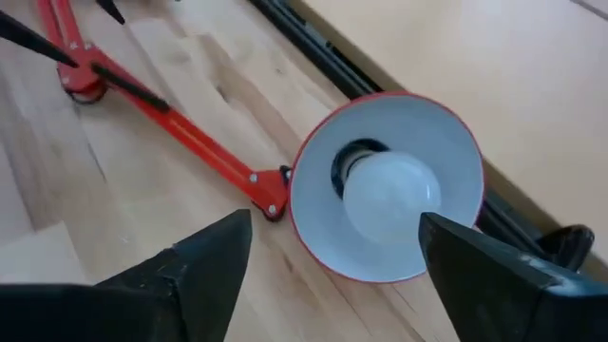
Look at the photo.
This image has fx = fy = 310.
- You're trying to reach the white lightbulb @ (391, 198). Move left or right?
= right
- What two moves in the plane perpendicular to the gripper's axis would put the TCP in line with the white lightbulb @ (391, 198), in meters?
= 0.039 to the right / 0.023 down
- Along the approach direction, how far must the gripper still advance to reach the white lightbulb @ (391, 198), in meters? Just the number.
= 0.073
